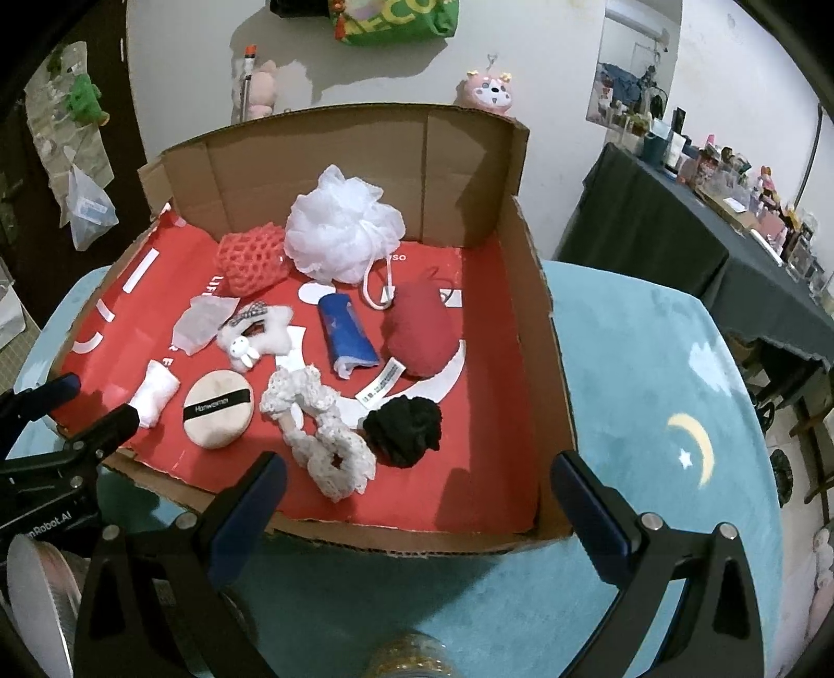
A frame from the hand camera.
> Compared with the right side of the image, does the left side show more or less of the round powder puff?
more
> To tow the round powder puff over to the black scrunchie, which way should the robot drag it, right or left?
right
